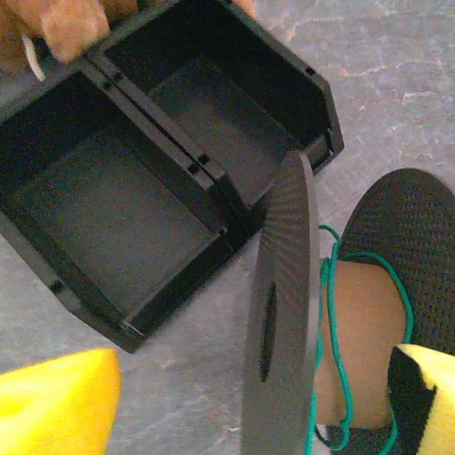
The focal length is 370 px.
Input: The two-compartment black bin near column 122, row 190: left or right of the hand?
Output: Left.
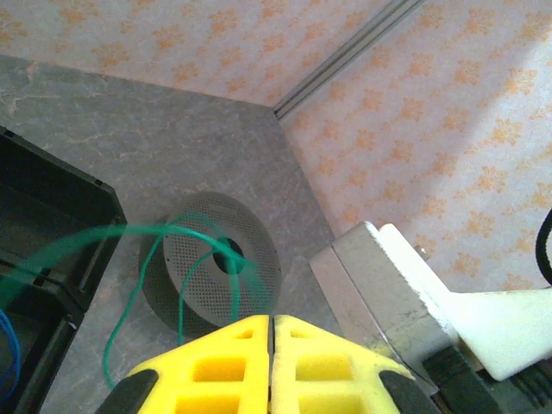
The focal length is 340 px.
Input: The grey spool near column 250, row 228: left or right of the hand?
Output: Left.
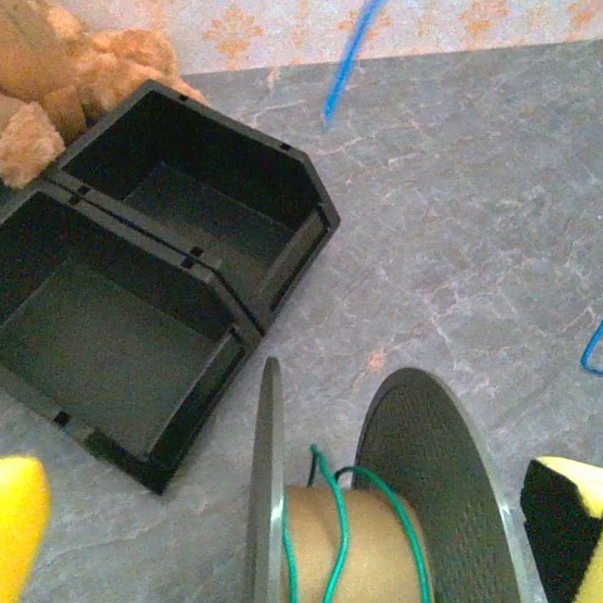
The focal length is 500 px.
Input: The spool near column 431, row 452: left or right of the hand?
Output: Right.
